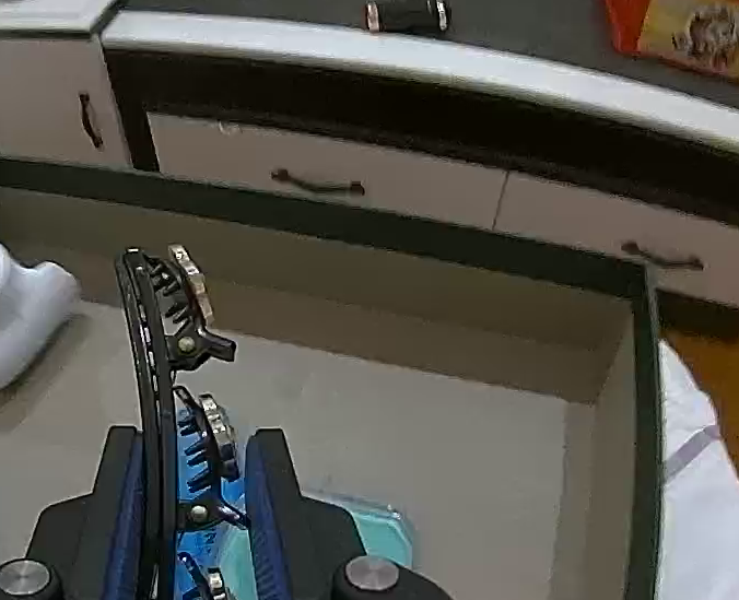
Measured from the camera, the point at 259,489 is 103 mm away.
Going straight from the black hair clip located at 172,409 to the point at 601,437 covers 173 mm.
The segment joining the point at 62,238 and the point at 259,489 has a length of 198 mm.
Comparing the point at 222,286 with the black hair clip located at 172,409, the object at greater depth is the point at 222,286.
